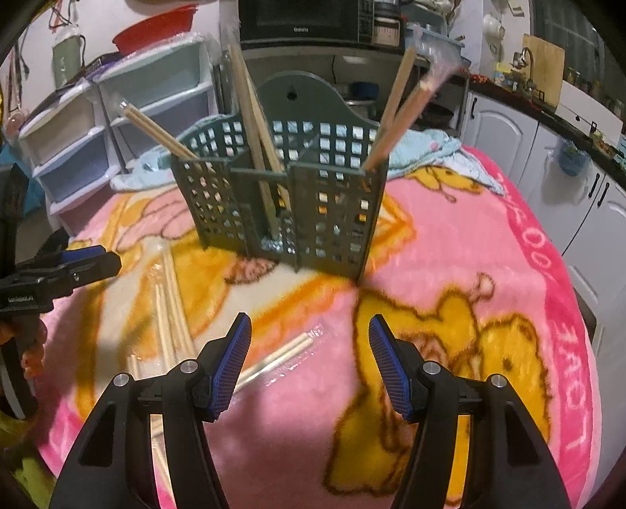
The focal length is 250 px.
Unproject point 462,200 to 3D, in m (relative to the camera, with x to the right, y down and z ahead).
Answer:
(0.221, -0.080, 0.309)

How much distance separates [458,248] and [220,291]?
0.834 ft

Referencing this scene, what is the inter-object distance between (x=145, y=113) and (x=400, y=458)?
84.5cm

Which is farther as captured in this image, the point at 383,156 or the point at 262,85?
the point at 262,85

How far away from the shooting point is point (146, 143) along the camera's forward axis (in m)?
0.583

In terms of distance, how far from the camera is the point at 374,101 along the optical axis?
0.776 m

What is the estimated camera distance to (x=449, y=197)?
1.028 feet

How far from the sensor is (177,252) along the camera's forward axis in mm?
248

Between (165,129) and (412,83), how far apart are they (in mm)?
1373

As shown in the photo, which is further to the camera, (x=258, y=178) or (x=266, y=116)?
(x=266, y=116)

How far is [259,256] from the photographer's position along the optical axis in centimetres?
23.7

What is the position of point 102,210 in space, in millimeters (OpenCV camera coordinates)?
(-400, -86, 331)

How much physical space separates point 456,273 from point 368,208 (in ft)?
0.409

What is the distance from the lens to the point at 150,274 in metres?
0.226

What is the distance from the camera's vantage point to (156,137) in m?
0.153

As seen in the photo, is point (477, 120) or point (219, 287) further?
point (477, 120)

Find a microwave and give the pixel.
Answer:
(304, 16)

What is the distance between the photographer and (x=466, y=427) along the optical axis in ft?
0.393
